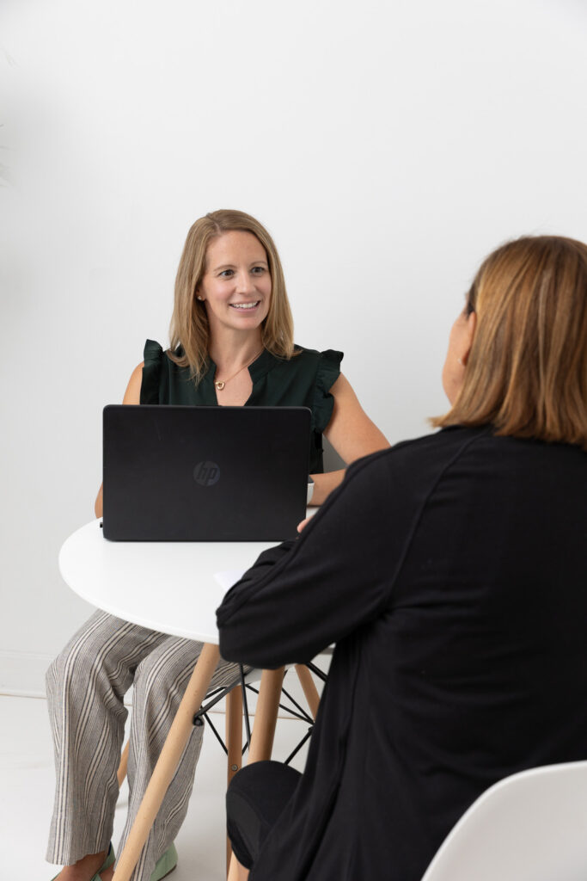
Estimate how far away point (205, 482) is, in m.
1.551
